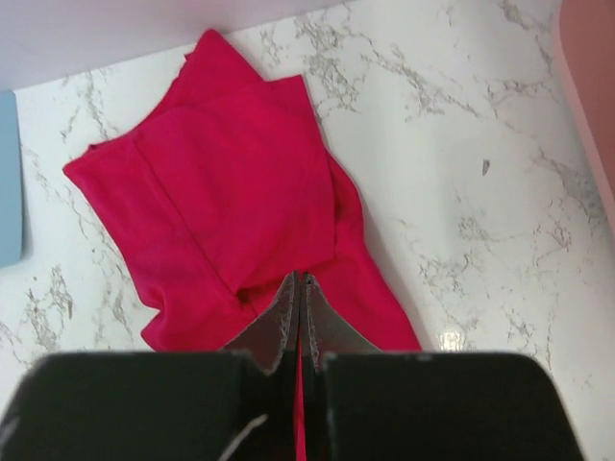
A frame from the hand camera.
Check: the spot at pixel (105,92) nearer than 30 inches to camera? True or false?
true

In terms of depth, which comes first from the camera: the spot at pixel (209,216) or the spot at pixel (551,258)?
the spot at pixel (551,258)

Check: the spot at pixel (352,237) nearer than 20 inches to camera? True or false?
true

